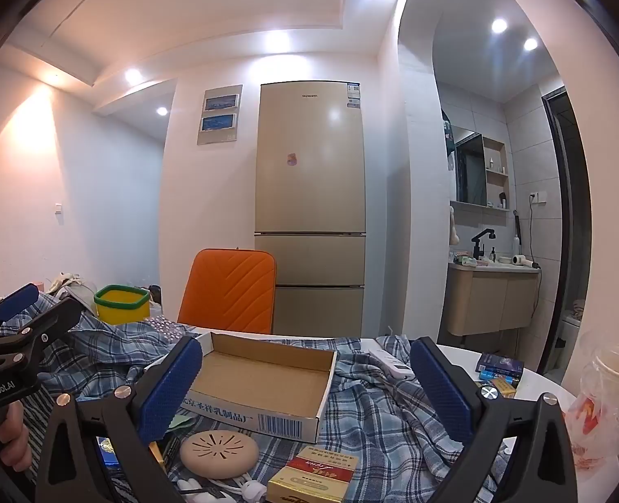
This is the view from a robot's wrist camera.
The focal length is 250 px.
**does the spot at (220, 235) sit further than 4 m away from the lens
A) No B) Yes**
A

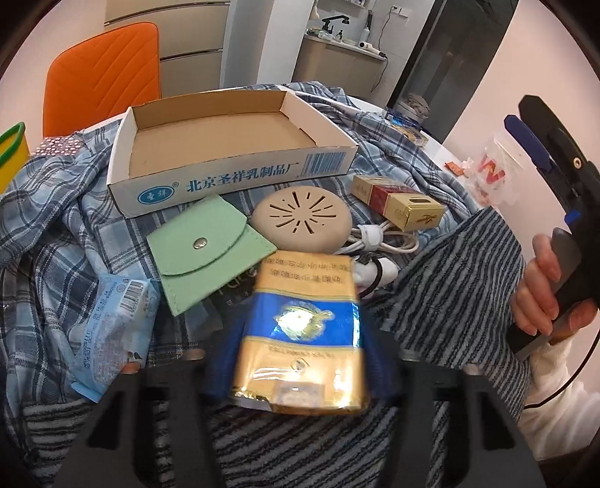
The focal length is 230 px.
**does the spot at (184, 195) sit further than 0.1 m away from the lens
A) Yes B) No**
A

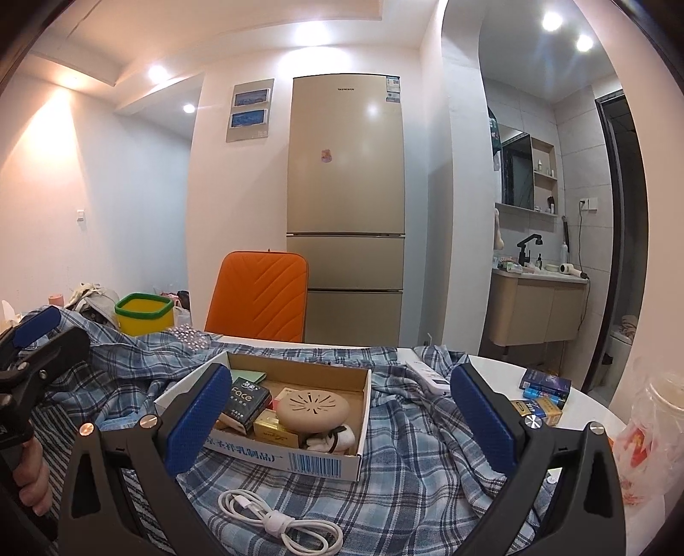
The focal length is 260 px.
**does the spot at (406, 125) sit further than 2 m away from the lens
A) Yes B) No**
B

